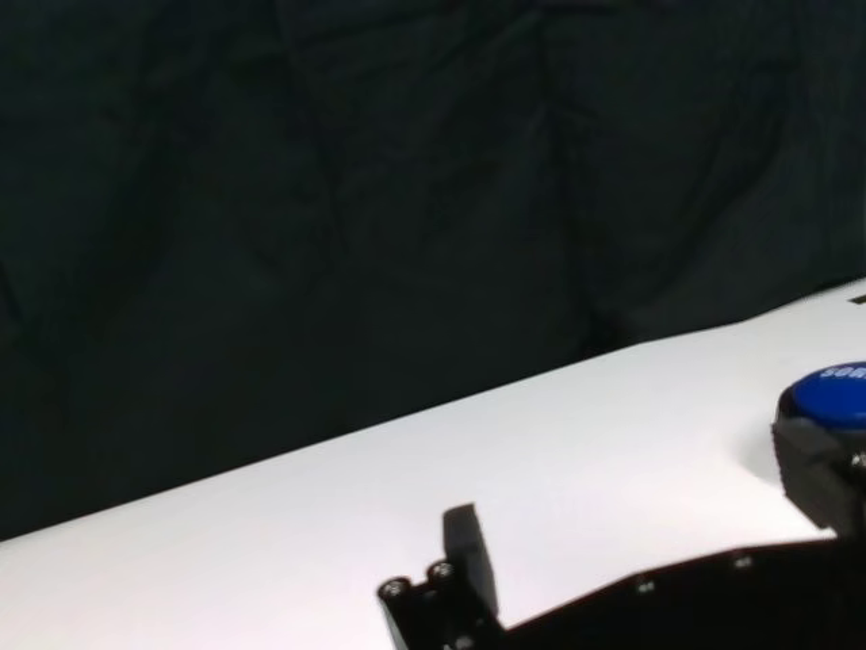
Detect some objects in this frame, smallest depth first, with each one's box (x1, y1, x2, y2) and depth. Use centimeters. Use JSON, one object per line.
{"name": "blue button", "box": [792, 362, 866, 429], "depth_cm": 38.4}
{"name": "black curtain", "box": [0, 0, 866, 538], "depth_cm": 52.1}

